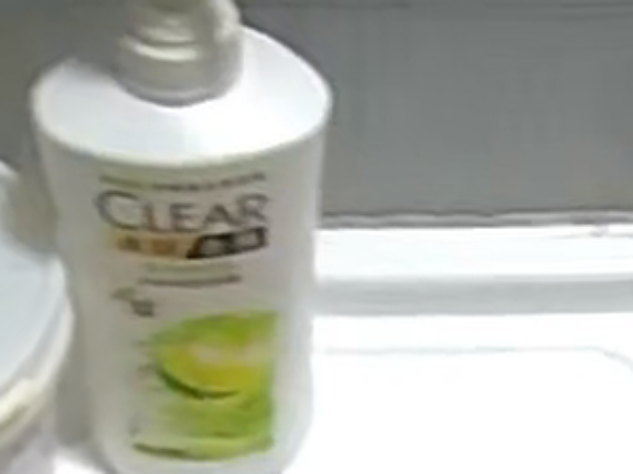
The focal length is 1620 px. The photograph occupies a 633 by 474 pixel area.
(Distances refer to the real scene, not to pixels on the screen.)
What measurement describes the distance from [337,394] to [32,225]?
0.161m

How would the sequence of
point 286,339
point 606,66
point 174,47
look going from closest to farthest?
point 174,47 → point 286,339 → point 606,66

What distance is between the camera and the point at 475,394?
64.5 centimetres

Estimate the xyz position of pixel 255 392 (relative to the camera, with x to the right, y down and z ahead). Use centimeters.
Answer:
(-2.1, 5.4, 56.4)

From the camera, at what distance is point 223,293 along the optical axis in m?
0.523

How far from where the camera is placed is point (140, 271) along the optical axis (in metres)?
0.515

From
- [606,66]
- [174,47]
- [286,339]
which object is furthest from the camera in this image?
[606,66]

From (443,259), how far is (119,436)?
0.147m

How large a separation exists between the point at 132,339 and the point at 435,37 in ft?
0.516

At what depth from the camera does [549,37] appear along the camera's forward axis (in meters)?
0.594

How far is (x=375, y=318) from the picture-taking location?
656 mm

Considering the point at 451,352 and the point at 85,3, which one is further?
the point at 451,352

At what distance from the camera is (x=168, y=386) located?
0.559m

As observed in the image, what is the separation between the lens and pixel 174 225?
49.7 cm

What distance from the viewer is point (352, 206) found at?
0.659 metres

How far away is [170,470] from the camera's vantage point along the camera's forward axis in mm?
607

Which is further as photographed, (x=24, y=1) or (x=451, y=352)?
(x=451, y=352)

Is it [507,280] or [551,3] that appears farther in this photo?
[507,280]

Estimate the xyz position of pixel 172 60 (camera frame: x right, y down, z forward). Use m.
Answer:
(-0.041, -0.051, 0.468)

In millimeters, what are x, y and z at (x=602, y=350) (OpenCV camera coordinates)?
(116, 46, 654)

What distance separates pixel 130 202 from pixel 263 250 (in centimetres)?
4.6

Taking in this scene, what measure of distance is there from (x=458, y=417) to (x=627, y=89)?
145 millimetres

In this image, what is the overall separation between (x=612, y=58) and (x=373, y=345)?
151 millimetres
